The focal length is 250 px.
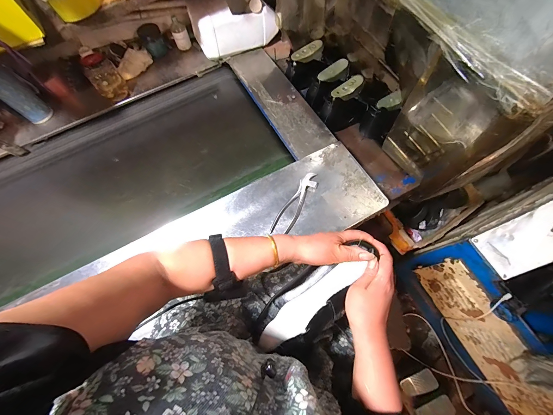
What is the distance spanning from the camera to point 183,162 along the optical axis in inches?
28.04

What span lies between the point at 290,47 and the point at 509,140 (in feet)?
2.385

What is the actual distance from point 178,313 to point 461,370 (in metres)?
1.163

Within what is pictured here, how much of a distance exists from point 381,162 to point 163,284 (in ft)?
2.170

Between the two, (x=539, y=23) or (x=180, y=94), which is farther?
(x=180, y=94)

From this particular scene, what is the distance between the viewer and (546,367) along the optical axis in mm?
620

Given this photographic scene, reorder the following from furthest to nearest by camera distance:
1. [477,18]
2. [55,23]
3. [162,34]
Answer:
1. [162,34]
2. [55,23]
3. [477,18]

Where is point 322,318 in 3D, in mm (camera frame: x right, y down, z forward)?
(76, 183, 408)

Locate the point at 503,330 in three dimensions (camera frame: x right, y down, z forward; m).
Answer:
(0.673, 0.363, 0.731)

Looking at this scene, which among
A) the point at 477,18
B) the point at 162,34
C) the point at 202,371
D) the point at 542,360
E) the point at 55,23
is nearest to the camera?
the point at 202,371

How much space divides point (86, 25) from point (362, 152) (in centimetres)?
78.1

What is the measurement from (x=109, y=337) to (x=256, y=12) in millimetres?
926

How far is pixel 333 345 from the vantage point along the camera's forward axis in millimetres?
500

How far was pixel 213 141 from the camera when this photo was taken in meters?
0.737

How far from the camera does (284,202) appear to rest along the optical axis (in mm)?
634

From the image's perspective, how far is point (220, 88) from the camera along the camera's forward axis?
0.828m

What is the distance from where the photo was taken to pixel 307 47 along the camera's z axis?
0.773m

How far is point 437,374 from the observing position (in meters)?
1.036

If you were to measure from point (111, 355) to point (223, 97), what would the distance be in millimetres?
769

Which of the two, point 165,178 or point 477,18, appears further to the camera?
point 165,178

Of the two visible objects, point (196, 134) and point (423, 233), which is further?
point (423, 233)

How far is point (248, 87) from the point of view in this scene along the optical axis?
0.799m

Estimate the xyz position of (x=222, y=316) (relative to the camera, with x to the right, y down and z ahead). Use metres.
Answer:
(-0.098, 0.199, 0.452)
